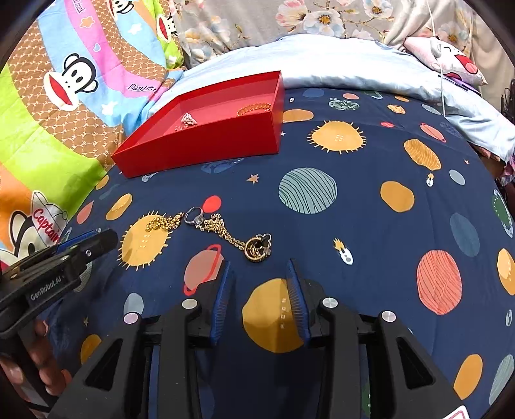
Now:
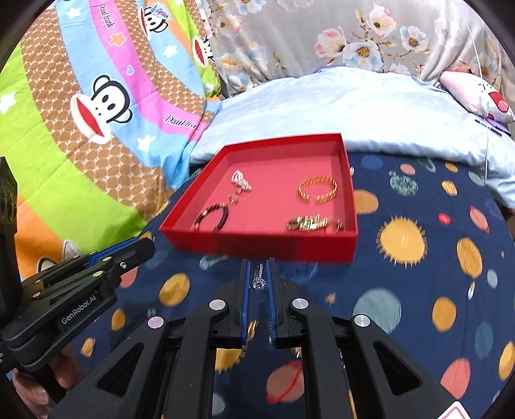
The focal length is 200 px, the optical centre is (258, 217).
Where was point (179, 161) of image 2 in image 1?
[138, 118]
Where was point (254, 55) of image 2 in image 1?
[216, 28]
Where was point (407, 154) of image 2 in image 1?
[352, 87]
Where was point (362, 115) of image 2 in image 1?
[310, 63]
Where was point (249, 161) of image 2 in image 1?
[200, 107]
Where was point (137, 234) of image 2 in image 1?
[98, 183]
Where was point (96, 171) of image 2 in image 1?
[64, 133]
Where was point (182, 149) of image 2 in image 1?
[142, 108]
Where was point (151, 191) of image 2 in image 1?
[112, 144]
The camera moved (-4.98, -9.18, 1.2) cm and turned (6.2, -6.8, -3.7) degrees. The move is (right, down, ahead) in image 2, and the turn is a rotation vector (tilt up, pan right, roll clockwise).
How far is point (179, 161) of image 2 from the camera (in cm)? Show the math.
Same point in image 1: (138, 118)
Lens distortion: too large to triangulate
Depth by eye ≈ 44.8 cm
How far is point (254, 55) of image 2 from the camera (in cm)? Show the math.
Same point in image 1: (216, 28)
Lens distortion: too large to triangulate
Depth by eye ≈ 83.1 cm
